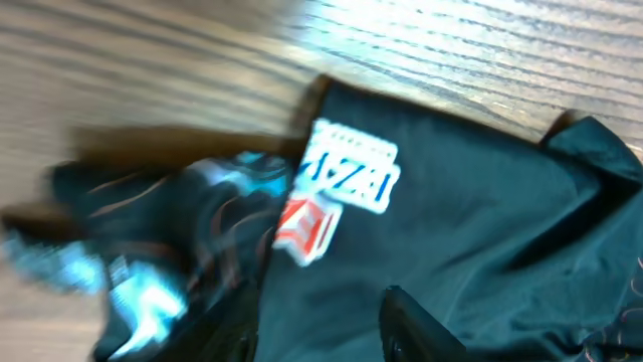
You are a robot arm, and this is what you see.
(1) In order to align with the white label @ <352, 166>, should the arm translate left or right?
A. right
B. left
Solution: A.
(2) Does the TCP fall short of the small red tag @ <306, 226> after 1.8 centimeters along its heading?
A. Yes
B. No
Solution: A.
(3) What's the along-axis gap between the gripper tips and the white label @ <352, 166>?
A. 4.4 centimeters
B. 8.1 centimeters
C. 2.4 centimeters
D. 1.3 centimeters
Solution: A.
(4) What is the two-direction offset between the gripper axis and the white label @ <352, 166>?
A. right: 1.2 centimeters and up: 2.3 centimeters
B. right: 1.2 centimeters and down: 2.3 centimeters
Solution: A.
